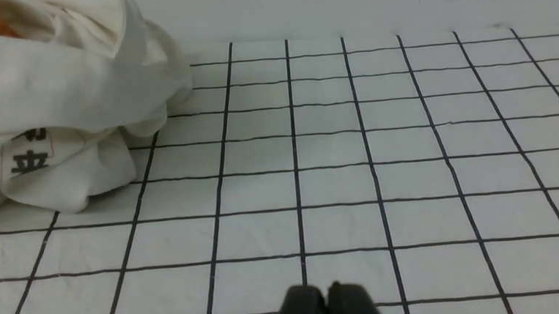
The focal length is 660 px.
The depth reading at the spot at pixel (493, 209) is 38 cm.
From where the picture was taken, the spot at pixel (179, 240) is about 37 cm away.
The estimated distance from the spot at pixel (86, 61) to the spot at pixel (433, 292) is 21 cm.
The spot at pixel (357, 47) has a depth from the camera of 56 cm.
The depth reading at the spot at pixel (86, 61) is 34 cm.
